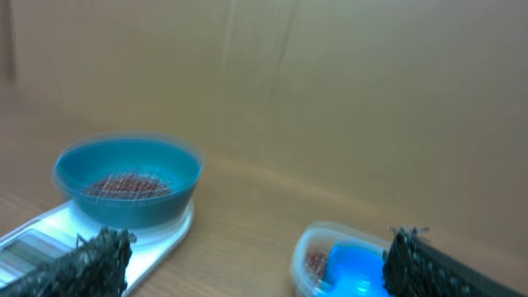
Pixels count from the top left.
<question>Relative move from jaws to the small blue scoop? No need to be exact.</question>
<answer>right: 11 centimeters, then down: 21 centimeters, then forward: 16 centimeters</answer>
